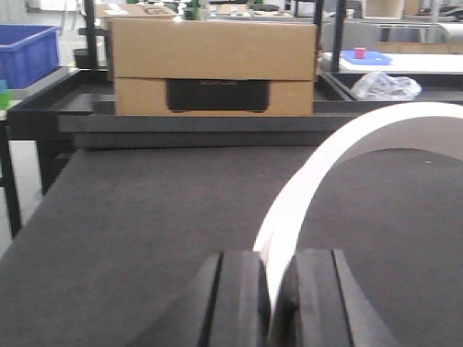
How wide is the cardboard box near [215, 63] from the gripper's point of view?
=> Around 21 cm
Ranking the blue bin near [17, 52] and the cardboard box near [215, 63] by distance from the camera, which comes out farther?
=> The blue bin
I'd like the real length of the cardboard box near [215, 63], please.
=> Around 46 cm
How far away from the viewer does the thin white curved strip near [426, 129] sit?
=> Around 17 cm
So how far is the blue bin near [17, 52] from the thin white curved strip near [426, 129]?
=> Around 168 cm
